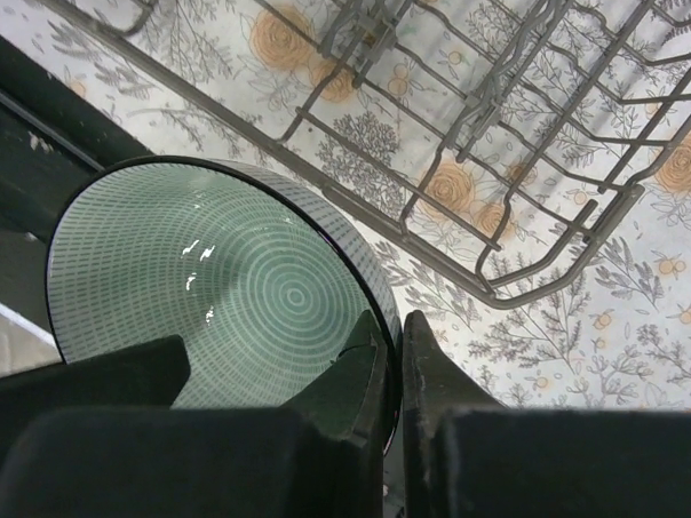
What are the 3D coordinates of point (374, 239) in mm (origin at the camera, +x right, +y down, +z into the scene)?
(22, -14, 356)

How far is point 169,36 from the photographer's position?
32.8 cm

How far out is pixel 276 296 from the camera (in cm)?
18.0

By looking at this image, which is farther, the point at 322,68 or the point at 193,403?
the point at 322,68

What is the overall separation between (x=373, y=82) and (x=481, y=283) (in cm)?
15.9

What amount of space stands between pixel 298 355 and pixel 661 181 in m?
0.301

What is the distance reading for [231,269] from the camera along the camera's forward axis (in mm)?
178

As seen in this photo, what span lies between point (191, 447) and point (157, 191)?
127 millimetres

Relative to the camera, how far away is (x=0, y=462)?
120 mm

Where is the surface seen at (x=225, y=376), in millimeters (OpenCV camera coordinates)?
(-42, 42, 183)

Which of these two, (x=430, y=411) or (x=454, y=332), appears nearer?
(x=430, y=411)

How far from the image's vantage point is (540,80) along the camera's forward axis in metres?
0.319

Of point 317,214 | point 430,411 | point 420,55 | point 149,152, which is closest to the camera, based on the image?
point 430,411

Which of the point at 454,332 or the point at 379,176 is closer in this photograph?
the point at 379,176

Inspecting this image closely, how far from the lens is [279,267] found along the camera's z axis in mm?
174

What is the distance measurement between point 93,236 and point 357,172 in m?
0.214

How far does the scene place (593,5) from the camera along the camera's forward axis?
0.997 feet

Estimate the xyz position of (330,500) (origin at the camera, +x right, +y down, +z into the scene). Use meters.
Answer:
(-0.001, 0.022, 0.046)

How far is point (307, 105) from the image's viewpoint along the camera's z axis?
0.333 metres

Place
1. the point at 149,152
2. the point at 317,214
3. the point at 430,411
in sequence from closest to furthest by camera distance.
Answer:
the point at 430,411 < the point at 317,214 < the point at 149,152

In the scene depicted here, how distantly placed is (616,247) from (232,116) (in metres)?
0.288

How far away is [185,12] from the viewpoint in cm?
32.3

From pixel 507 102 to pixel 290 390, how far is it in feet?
0.809
